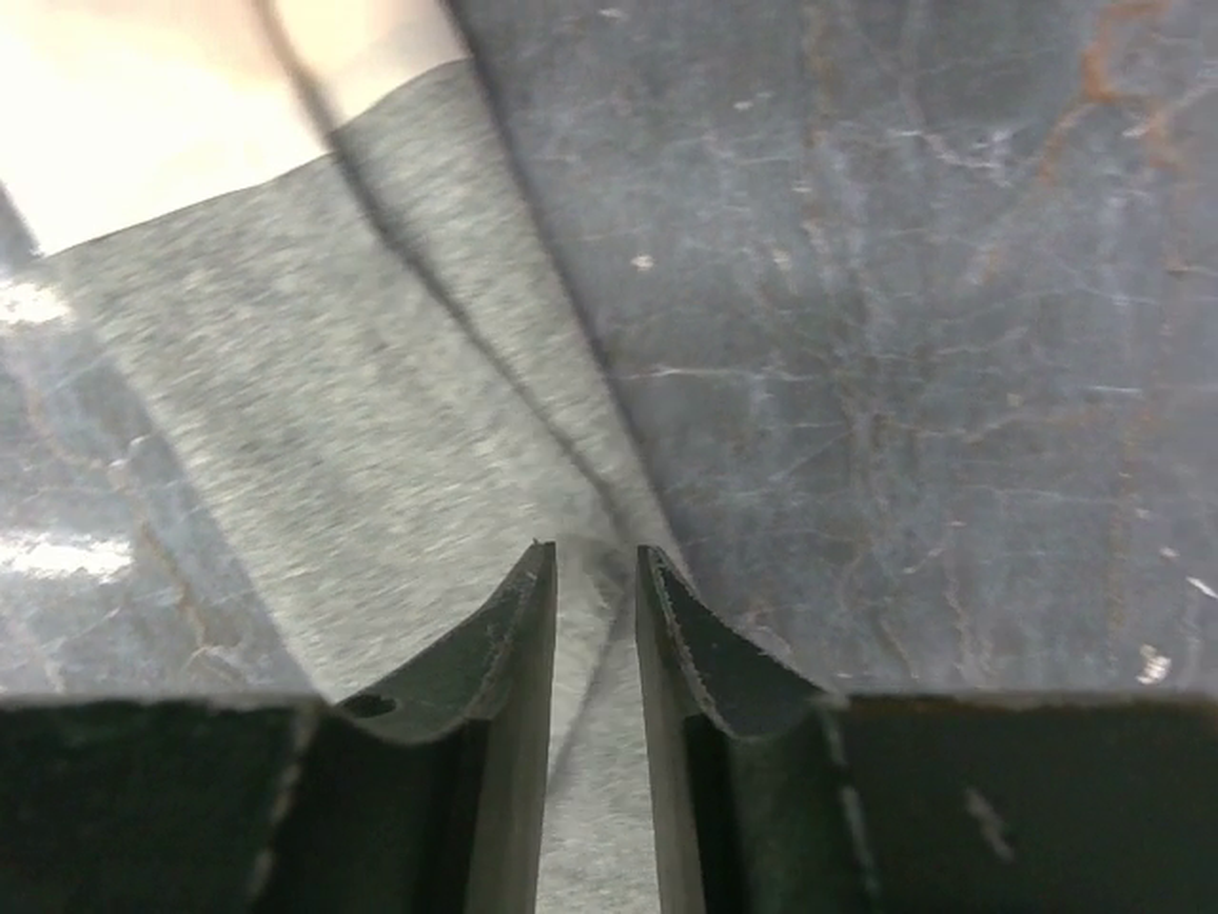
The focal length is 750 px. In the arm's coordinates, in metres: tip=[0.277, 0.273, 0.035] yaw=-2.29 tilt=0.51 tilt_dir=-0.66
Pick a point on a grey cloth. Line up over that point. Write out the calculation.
Grey cloth: at (373, 475)
Where the gripper would land: (598, 528)
Error right in the picture ≈ -0.047 m
Error up in the picture ≈ 0.014 m
Picture right, in the arm's axes = (cos(yaw), sin(yaw)) = (cos(-2.29), sin(-2.29)) = (-0.659, -0.752)
Picture up, in the arm's axes = (-sin(yaw), cos(yaw)) = (0.752, -0.659)
Move = error right × picture right + error up × picture up = -0.047 × (-0.659, -0.752) + 0.014 × (0.752, -0.659) = (0.042, 0.026) m
Goal = tip + move = (0.277, 0.273) + (0.042, 0.026) = (0.319, 0.299) m
Distance to move = √(0.042² + 0.026²) = 0.049 m
Lined up to begin with (within 0.02 m)? 0.049 ≥ 0.02, so no
